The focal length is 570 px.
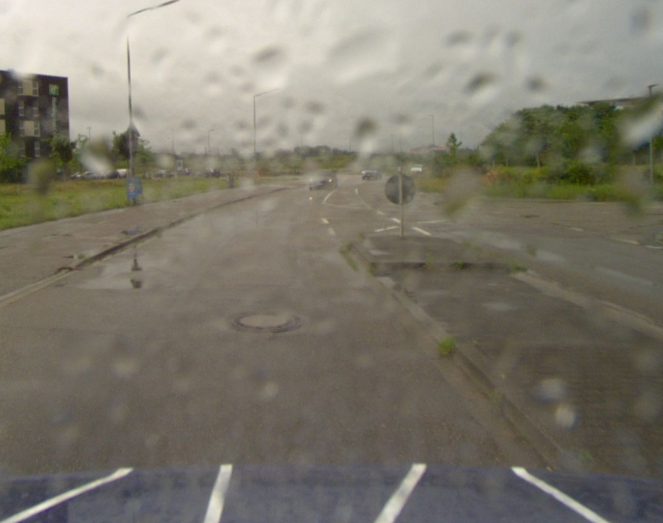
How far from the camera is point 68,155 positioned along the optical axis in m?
44.9

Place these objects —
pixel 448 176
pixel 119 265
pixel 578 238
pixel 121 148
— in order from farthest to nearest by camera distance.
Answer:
pixel 121 148
pixel 448 176
pixel 578 238
pixel 119 265

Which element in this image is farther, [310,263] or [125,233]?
[125,233]

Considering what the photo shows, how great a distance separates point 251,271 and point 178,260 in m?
1.81

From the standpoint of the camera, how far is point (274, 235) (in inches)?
554

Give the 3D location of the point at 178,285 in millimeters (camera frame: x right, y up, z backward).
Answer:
(-2210, -346, -7947)

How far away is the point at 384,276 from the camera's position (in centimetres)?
876

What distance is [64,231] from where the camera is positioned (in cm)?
1420

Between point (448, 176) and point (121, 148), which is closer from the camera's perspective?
point (448, 176)

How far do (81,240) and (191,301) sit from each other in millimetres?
6719

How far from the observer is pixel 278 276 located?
887 centimetres

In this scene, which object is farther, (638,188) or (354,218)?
(638,188)

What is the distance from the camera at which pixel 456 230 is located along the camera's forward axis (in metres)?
15.6

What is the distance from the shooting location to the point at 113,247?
11.5 meters

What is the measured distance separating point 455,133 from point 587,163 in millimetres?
45335

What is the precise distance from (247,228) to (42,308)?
841 cm

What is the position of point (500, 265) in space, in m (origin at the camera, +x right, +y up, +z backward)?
(2.56, 0.00, -9.84)

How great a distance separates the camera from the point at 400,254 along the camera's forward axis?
10304mm

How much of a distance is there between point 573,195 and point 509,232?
16768mm

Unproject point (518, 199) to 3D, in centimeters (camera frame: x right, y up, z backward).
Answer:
(910, 333, -3116)

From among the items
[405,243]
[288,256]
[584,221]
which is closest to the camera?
[288,256]

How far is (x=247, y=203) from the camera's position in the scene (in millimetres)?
26661

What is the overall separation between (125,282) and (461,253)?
19.3 feet
